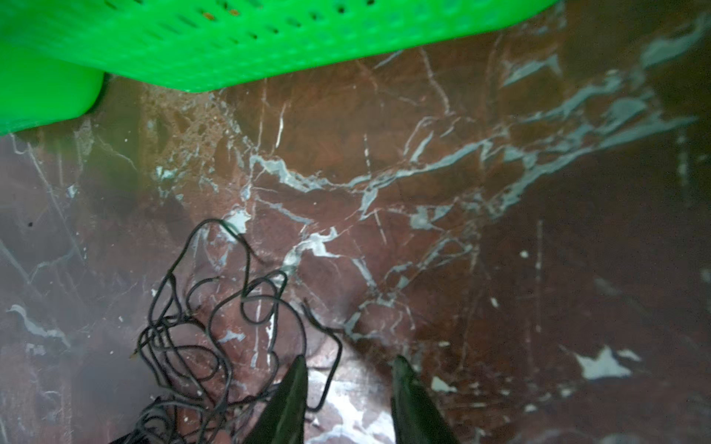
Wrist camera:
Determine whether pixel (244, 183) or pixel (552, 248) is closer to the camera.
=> Pixel (552, 248).
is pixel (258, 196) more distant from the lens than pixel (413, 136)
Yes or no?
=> Yes.
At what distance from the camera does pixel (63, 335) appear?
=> 8.0 inches.
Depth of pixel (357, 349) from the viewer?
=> 4.3 inches.
